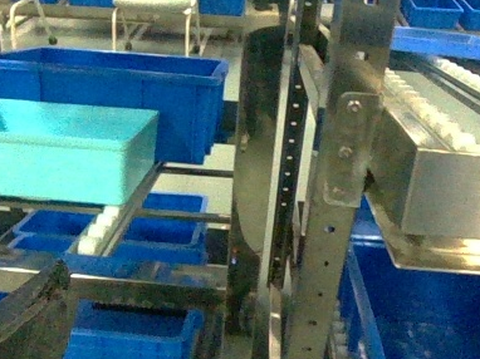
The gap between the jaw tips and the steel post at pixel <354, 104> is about 40.8 cm.
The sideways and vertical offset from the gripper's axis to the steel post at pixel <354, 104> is 9.7 cm right and 12.2 cm down.
